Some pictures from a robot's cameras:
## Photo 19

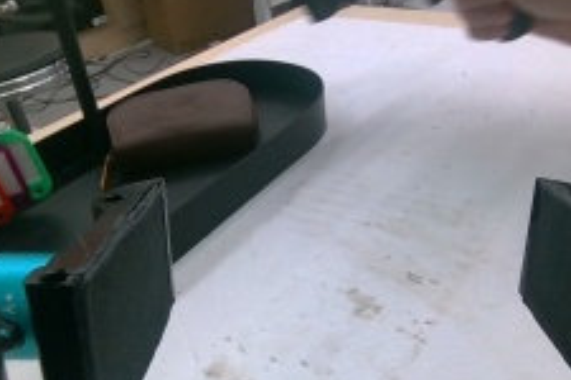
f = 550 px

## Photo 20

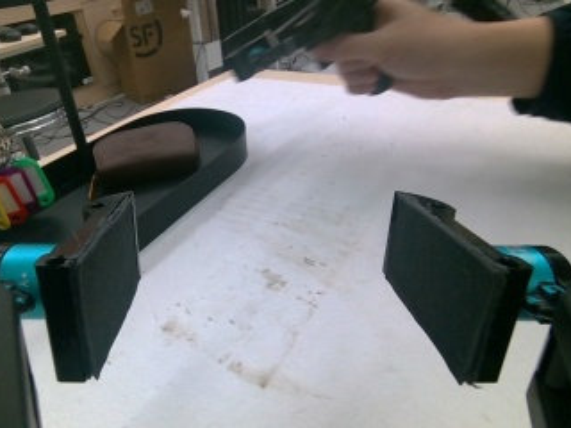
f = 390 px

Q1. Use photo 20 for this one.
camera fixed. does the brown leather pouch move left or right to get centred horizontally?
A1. right

